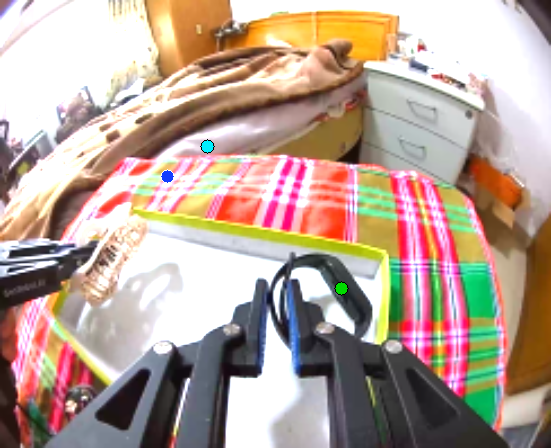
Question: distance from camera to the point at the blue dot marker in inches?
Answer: 11.3 inches

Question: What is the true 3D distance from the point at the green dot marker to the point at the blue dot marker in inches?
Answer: 10.9 inches

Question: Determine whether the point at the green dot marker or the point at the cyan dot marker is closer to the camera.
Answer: the point at the green dot marker

